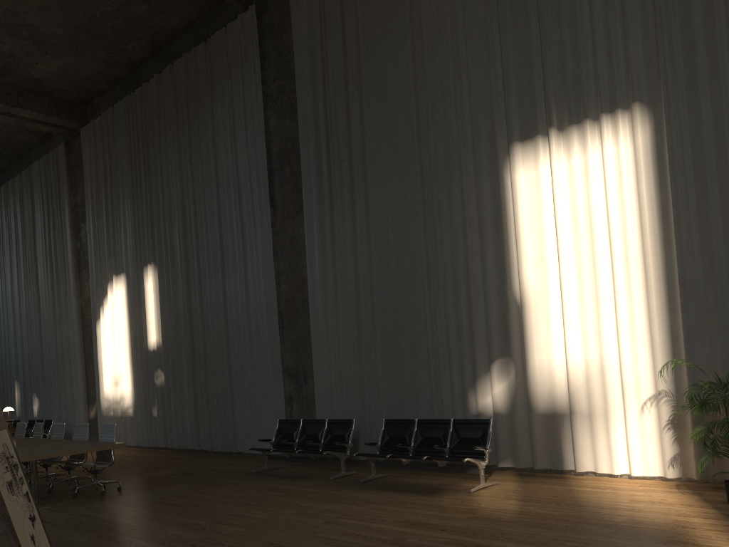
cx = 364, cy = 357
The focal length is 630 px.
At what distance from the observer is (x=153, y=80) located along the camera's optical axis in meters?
14.5

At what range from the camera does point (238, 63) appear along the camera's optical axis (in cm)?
1237

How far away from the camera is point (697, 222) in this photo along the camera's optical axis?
6937mm

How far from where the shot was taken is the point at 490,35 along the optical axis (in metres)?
8.54

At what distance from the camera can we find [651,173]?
7.26 m

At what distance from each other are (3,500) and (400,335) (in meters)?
7.77

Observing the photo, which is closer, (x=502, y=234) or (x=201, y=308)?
(x=502, y=234)

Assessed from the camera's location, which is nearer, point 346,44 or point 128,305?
point 346,44

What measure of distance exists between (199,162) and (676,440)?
10647 millimetres

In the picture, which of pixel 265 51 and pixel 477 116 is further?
pixel 265 51

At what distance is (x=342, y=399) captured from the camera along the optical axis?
1067cm

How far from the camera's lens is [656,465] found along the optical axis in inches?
288

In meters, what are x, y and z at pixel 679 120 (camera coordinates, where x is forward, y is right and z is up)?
(7.02, 3.53, 2.66)

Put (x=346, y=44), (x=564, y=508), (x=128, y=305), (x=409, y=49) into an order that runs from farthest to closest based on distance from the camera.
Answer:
(x=128, y=305) > (x=346, y=44) > (x=409, y=49) > (x=564, y=508)

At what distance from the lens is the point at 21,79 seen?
1551cm

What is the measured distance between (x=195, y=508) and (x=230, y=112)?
329 inches

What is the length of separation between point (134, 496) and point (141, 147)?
374 inches

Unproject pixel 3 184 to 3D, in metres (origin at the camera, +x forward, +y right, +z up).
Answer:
(21.04, -12.15, 5.83)

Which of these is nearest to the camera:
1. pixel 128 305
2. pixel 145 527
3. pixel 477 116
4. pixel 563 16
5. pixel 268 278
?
pixel 145 527

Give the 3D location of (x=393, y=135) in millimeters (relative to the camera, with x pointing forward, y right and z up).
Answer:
(9767, 450, 3471)

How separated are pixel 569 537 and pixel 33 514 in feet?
13.9

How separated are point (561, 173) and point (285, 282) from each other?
566cm

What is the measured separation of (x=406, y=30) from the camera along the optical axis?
9464 millimetres
